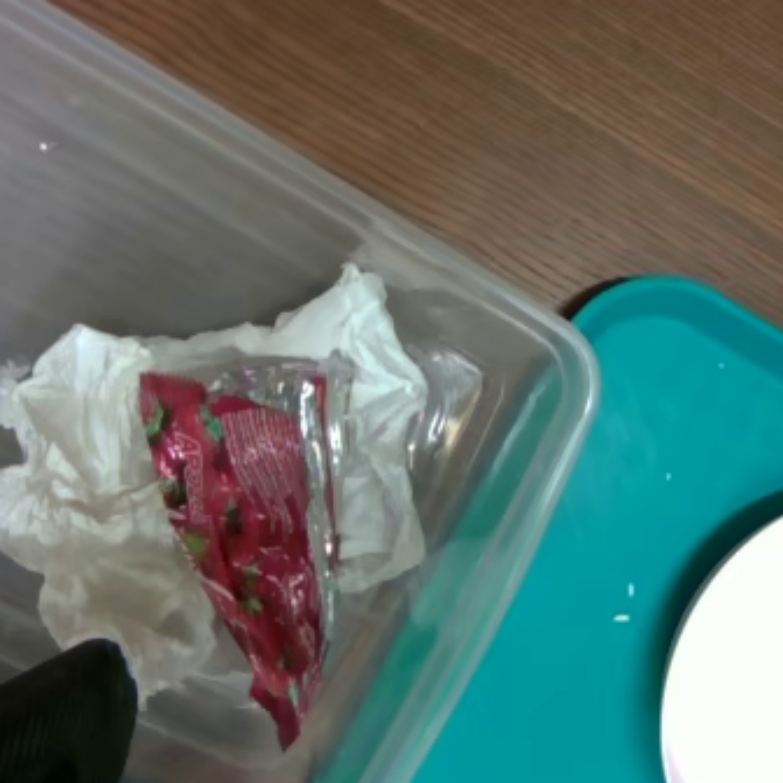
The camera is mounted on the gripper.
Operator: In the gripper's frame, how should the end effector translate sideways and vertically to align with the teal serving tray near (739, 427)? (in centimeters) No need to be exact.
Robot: Move 11 centimeters to the right and 8 centimeters down.
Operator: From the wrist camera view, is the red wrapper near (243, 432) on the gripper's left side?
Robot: Yes
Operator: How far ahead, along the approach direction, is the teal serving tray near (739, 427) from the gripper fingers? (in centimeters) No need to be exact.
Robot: Around 22 centimeters to go.
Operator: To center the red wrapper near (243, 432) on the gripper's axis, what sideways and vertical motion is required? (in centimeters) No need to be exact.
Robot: In the gripper frame, pointing the fingers straight at the red wrapper near (243, 432) calls for a shift of 8 centimeters to the left and 4 centimeters down.
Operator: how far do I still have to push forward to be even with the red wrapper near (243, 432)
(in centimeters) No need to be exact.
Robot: It's 14 centimeters.
